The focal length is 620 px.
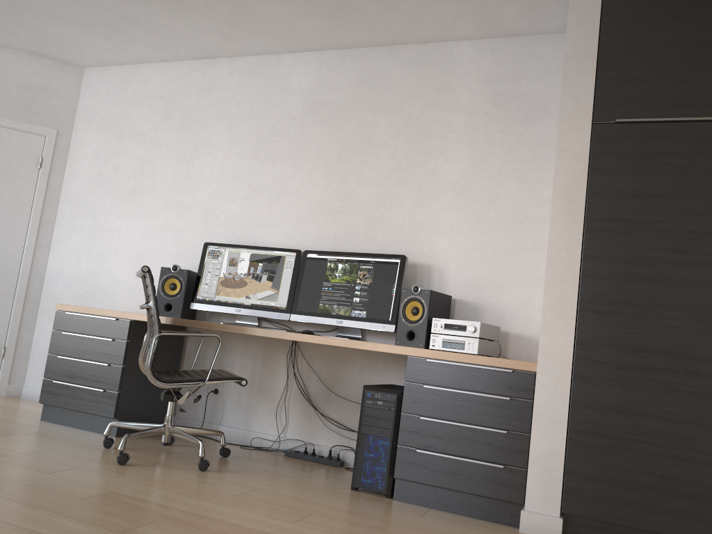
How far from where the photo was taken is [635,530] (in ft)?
8.61

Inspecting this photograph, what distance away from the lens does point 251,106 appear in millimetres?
4406

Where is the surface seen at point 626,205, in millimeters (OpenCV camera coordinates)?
(1231, -280, 2803)

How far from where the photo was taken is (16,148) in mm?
4855

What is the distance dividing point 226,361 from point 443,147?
199 centimetres

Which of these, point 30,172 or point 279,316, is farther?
point 30,172

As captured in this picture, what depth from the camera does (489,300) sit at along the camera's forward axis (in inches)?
140

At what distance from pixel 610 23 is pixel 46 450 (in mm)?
3504

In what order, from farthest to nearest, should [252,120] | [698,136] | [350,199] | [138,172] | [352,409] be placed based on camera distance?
[138,172]
[252,120]
[350,199]
[352,409]
[698,136]

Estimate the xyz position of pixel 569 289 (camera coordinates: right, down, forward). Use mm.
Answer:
(982, 104, 2833)

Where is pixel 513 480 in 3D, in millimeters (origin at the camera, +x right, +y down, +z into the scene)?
(713, 968, 2791)

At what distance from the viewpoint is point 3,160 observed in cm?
481

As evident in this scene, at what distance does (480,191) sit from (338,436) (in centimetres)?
171

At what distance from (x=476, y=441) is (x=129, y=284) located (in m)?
2.87

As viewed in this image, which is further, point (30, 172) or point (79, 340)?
point (30, 172)

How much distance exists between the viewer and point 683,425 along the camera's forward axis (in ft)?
8.47

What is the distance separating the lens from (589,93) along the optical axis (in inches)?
116

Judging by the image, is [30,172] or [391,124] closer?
[391,124]

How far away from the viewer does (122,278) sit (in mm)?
4584

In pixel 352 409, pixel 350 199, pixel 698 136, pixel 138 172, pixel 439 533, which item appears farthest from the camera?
pixel 138 172

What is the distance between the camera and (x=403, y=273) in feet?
11.8

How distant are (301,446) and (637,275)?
7.23 ft

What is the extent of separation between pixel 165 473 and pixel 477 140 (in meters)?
2.54
